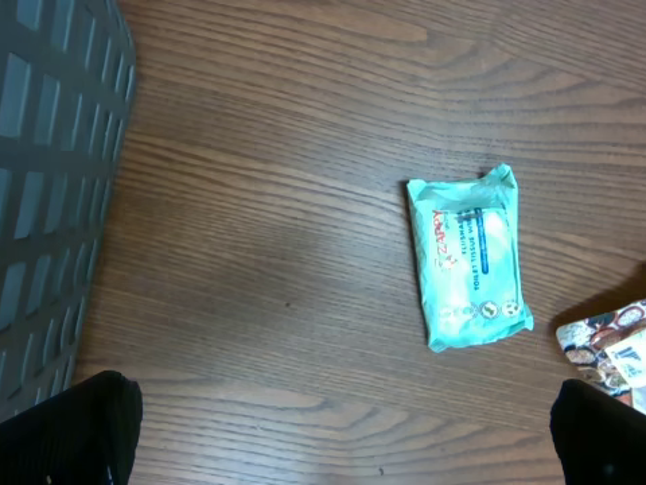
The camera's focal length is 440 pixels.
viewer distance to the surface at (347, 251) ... 325 mm.
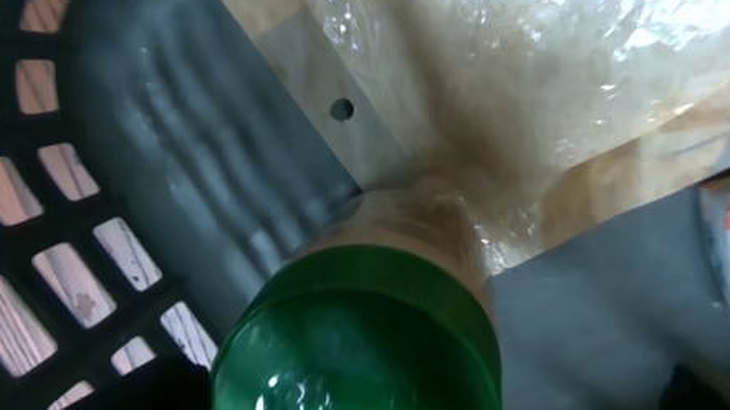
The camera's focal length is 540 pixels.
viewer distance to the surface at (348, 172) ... 192 mm.
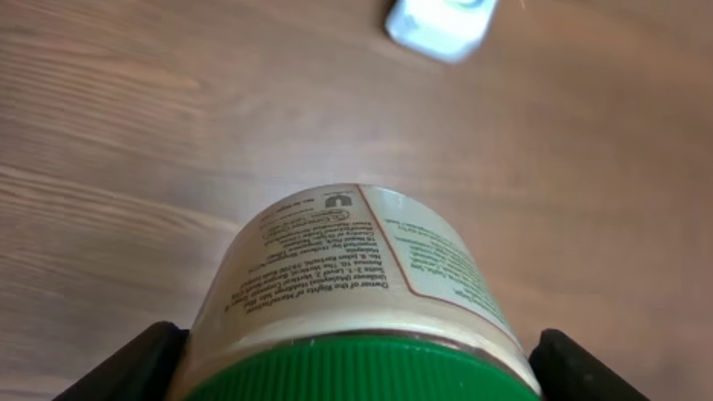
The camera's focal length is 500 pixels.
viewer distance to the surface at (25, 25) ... 431 mm.
